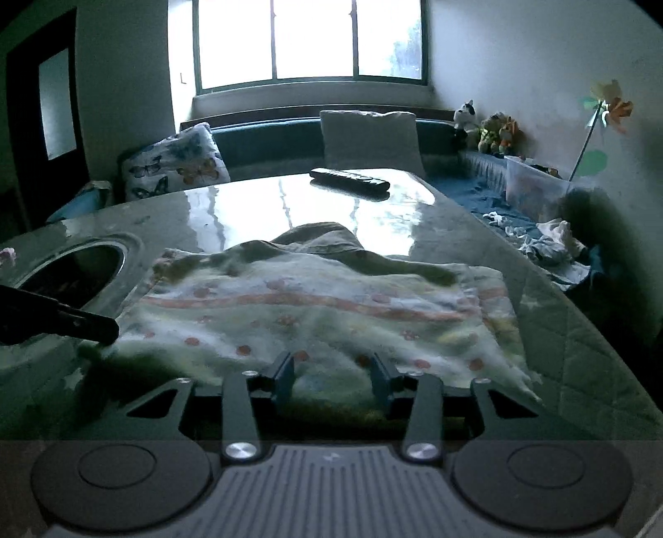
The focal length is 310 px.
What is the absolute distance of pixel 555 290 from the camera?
252mm

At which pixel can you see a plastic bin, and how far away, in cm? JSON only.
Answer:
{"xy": [535, 186], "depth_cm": 109.3}

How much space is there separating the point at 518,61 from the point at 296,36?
71.04 inches

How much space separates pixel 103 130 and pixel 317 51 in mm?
1833

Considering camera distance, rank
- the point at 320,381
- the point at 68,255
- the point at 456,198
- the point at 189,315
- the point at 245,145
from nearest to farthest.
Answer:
the point at 320,381
the point at 189,315
the point at 68,255
the point at 456,198
the point at 245,145

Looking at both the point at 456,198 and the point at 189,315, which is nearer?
the point at 189,315

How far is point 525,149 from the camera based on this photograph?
1.385 m

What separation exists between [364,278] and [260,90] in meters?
2.510

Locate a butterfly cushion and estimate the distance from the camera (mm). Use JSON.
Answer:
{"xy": [174, 166], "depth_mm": 1452}

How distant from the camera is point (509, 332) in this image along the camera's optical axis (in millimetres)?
193

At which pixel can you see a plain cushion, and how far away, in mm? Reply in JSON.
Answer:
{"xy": [369, 137], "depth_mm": 1660}

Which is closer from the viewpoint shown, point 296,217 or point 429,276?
point 429,276

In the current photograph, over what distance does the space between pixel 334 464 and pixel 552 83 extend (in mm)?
1817

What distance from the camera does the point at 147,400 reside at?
74 millimetres

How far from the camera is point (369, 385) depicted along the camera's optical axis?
156mm

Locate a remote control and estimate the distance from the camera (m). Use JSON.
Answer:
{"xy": [350, 179], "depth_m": 0.507}

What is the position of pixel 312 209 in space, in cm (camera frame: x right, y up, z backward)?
(-2.7, 11.0, -43.1)

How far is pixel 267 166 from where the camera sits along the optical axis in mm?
1754

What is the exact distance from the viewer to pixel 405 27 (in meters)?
1.993

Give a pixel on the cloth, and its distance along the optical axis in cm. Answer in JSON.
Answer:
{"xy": [315, 302], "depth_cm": 20.5}

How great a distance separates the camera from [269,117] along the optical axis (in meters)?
2.010

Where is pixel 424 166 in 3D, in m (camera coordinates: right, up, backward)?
(0.587, 0.761, -1.785)
